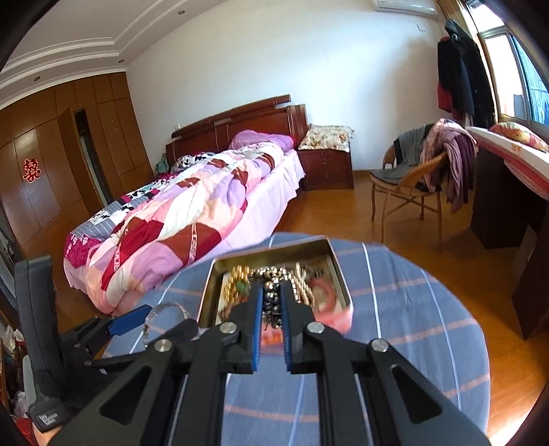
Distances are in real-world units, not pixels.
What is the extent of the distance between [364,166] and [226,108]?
6.017 ft

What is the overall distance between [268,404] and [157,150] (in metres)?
3.710

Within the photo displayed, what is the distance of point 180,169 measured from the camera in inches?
88.12

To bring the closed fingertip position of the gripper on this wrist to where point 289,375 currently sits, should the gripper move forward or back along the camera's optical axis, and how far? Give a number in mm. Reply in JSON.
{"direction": "forward", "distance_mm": 77}

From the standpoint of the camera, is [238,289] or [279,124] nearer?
[238,289]

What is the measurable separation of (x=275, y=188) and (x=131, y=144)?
294.5 centimetres

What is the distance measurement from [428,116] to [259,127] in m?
1.961

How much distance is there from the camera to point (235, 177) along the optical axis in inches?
43.07

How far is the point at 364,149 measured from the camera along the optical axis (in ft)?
6.719

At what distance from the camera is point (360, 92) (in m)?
1.706

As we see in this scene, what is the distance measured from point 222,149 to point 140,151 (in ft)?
5.839

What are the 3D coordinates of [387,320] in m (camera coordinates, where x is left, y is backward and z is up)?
(-0.155, -0.225, -0.113)

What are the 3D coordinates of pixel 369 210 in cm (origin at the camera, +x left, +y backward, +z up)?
(-85.4, -162.2, 20.3)

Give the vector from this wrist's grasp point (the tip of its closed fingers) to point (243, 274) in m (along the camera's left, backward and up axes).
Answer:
(0.039, -0.193, -0.027)

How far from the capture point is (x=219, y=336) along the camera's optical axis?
0.234 feet

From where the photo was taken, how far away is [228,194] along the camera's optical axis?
3.148 feet

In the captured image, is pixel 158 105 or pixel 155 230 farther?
pixel 158 105

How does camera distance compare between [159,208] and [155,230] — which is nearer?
[155,230]

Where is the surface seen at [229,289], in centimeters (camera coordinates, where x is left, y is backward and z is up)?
(6.1, -32.5, -8.8)

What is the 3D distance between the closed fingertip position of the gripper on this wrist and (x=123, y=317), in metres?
0.159

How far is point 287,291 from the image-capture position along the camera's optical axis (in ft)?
0.343

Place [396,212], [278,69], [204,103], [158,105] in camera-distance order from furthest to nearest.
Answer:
[158,105] → [204,103] → [278,69] → [396,212]

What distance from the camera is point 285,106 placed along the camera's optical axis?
202.9 cm

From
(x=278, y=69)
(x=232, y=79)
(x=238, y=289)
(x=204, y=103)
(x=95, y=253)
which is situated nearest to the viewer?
(x=238, y=289)

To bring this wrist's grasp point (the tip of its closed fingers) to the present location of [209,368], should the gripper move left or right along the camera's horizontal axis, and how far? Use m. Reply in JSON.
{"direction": "left", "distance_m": 0.019}

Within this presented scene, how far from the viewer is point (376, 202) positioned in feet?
5.360

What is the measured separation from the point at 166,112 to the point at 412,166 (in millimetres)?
3230
